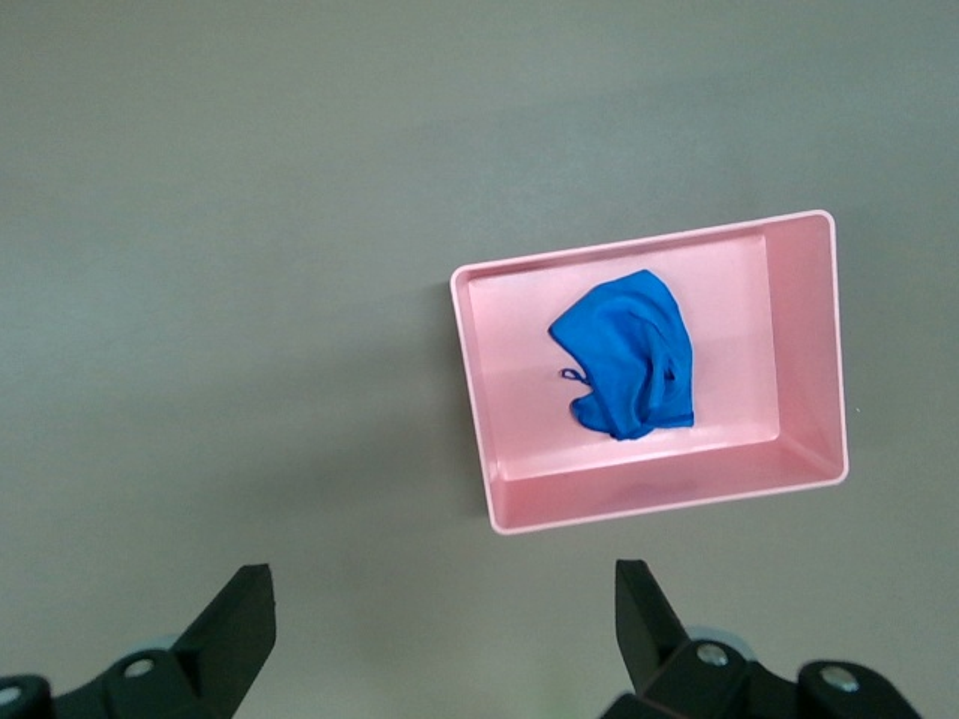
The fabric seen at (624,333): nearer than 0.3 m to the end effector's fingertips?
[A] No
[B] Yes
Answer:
A
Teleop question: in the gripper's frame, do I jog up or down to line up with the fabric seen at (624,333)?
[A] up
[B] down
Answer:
A
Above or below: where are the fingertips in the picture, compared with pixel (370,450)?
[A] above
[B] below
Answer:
B
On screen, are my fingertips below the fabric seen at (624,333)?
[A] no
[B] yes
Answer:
B
